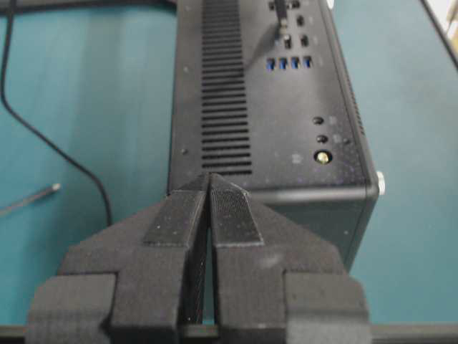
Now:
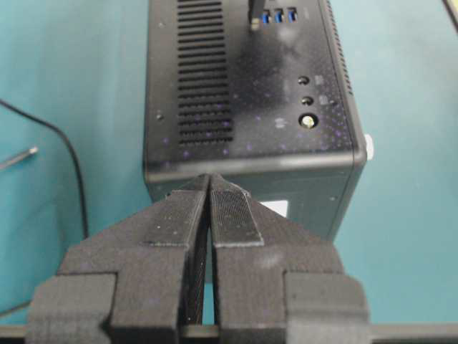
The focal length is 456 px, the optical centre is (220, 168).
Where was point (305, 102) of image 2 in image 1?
[320, 140]
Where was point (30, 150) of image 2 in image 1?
[53, 187]
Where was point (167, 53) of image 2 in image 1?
[192, 95]
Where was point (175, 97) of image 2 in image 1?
[198, 133]
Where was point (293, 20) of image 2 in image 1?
[308, 67]
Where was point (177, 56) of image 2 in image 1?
[201, 98]
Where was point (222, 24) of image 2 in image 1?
[243, 69]
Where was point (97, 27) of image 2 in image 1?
[121, 75]
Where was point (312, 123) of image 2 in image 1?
[326, 159]
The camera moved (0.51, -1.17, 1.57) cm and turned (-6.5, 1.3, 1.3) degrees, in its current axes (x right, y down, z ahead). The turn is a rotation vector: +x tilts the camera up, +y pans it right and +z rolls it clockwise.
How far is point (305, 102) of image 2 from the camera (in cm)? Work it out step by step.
In image 1: (320, 140)
Lens distortion: small
Without the rotation = (320, 140) rotated by (6.5, -1.3, -1.3) degrees = (309, 86)
Shift in y = 86 - 102 = -16 px
Pixels from centre = 86 - 168 = -82 px
Depth = (focal length × move down - pixels from centre × move ahead) / shift = (456 × (-1.17) - (-82) × 1.57) / (-16) = (-533.52 - (-128.74)) / (-16) = -404.78 / (-16) = 25.3 cm
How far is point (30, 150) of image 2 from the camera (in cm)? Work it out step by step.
In image 1: (53, 187)
Lens distortion: small
Without the rotation = (53, 187) rotated by (6.5, -1.3, -1.3) degrees = (41, 139)
Shift in x = 41 - 30 = 11 px
Pixels from centre = 41 - 220 = -179 px
Depth = (focal length × move right - pixels from centre × move ahead) / shift = (456 × 0.51 - (-179) × 1.57) / 11 = (232.56 - (-281.03)) / 11 = 513.59 / 11 = 46.7 cm
